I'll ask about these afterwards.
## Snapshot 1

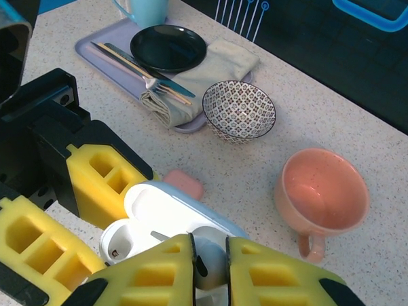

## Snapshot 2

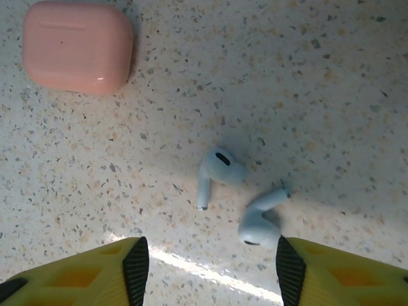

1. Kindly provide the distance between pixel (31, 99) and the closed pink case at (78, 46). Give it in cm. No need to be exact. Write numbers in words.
six centimetres
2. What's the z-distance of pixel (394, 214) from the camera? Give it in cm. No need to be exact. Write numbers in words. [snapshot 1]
forty-two centimetres
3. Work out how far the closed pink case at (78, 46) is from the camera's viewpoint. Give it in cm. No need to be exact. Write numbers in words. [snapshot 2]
thirteen centimetres
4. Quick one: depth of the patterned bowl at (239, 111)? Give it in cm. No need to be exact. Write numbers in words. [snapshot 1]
forty-seven centimetres
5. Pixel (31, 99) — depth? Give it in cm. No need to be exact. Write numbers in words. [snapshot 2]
sixteen centimetres
